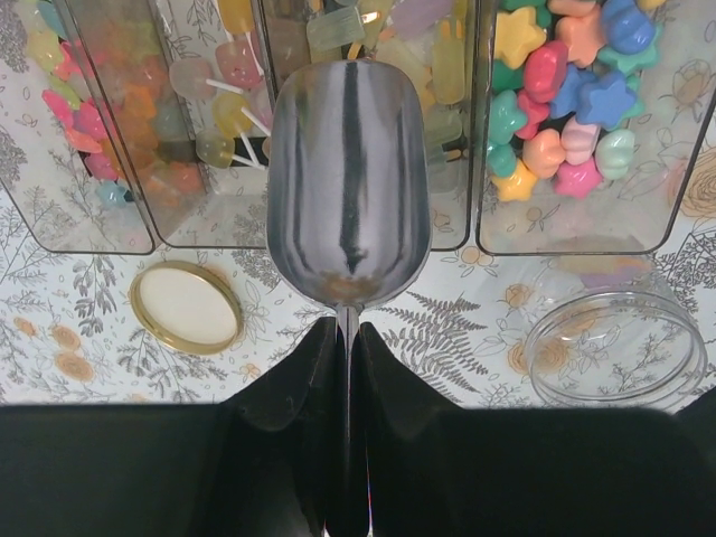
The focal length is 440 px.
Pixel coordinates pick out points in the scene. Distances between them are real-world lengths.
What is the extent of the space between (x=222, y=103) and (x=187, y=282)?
0.141 meters

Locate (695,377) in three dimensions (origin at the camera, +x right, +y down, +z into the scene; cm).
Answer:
(23.6, 7.1, 29.6)

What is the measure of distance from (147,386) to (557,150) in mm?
392

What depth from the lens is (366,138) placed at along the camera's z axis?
108 millimetres

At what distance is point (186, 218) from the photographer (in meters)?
0.264

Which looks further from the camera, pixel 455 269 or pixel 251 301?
pixel 251 301

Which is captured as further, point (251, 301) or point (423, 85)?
point (251, 301)

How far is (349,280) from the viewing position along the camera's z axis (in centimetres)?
11.8

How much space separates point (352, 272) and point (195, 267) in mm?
226

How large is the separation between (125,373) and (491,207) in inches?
13.93

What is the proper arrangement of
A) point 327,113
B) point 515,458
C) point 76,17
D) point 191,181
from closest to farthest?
point 515,458, point 327,113, point 76,17, point 191,181

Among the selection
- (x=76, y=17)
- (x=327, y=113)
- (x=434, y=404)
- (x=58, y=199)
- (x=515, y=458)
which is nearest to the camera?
(x=515, y=458)

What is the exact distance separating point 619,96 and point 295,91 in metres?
0.147

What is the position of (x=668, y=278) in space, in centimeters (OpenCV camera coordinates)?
(18.9, 0.3, 25.7)

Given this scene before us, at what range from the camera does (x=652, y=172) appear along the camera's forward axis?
0.224 m

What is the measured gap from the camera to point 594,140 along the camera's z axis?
204mm

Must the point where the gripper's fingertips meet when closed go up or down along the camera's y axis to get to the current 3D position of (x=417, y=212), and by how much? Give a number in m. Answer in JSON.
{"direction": "up", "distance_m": 0.034}

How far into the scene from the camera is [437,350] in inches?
12.66

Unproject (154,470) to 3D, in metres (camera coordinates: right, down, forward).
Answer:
(-0.014, 0.014, 0.031)

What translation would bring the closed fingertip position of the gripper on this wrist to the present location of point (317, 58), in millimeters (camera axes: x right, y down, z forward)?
(-14, -122, 64)

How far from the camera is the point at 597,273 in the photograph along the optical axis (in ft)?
0.861

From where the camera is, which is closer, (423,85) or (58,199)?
(423,85)

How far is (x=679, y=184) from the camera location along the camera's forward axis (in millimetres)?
225

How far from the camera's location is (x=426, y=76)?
20.8 cm

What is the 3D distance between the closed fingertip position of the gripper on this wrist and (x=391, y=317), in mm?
165

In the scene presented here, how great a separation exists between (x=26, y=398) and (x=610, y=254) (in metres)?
0.562

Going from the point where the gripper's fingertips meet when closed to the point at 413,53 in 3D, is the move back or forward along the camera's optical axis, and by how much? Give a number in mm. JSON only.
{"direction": "forward", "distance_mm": 57}
